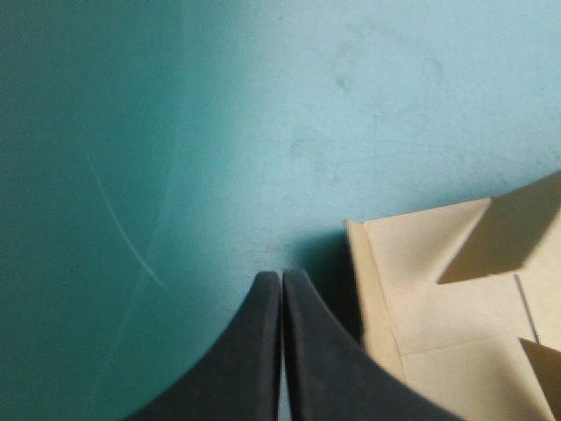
Prompt: Could you estimate how far pixel 486,94 is from the camera in centimetres?
Response: 38.6

Prompt: How far does pixel 229,344 lie from the point of view of this shot in centimetres?
Response: 8.1

Prompt: Is pixel 546,16 more distant from the camera than 91 cm?
Response: No

Prompt: does the camera sit more than 50 cm from pixel 428,295
Response: No

Prompt: From where this photo was taken, how far away is pixel 301,21 in centimetres?
Response: 37.0

Prompt: How far into the scene is pixel 280,237, counting from the camera in centimetres?
Response: 32.9

Prompt: What's the depth to pixel 26,66 in centimetres?
Response: 32.1

